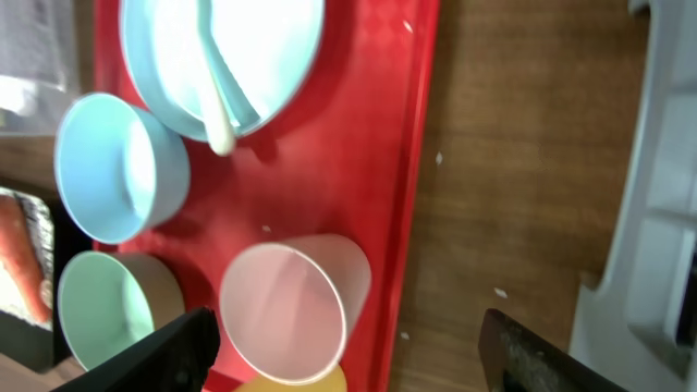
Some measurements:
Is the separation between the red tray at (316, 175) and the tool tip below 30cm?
Yes

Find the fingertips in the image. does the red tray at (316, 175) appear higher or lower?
Higher

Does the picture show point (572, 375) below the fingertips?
Yes

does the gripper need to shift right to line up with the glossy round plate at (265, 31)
No

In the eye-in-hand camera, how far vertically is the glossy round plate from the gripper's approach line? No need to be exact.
Up 7cm

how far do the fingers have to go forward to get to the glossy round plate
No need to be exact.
22cm

